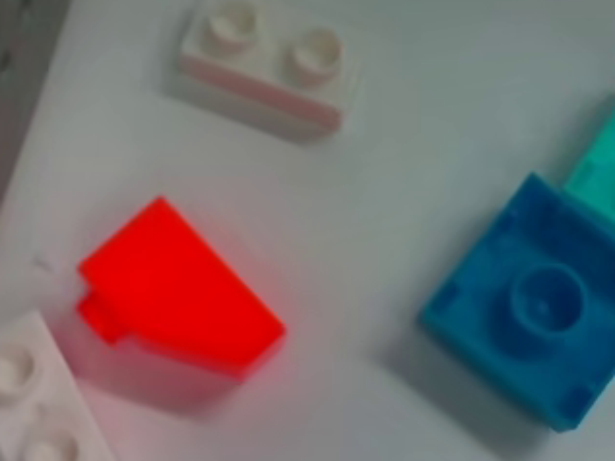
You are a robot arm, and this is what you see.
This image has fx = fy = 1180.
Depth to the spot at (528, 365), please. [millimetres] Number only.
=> 200
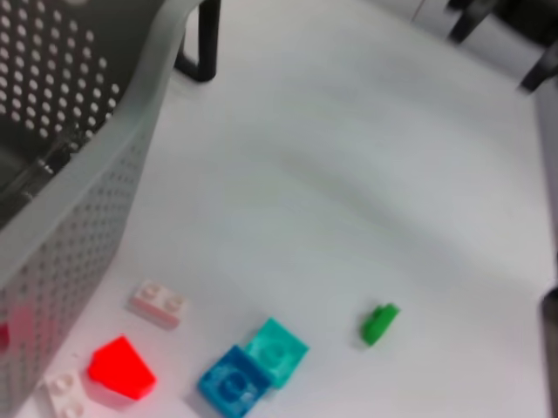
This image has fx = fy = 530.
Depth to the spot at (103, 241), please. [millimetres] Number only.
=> 260
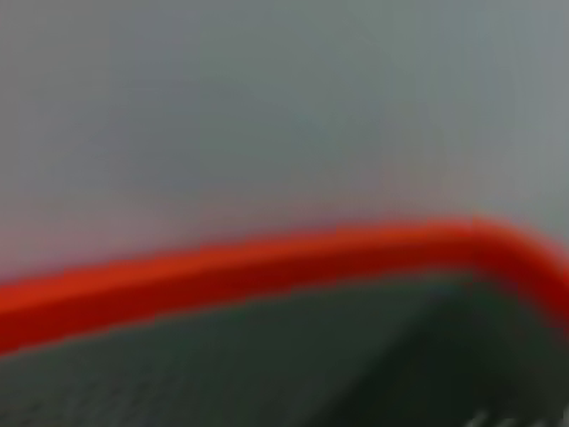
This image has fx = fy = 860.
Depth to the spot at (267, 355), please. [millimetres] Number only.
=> 340
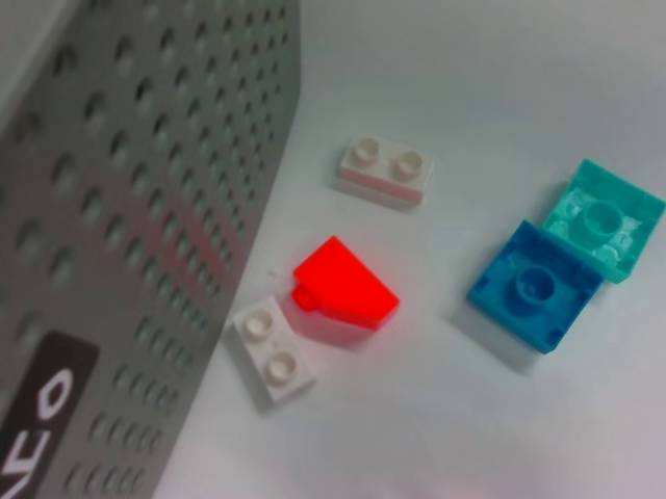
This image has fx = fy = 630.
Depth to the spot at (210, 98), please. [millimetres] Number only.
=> 134
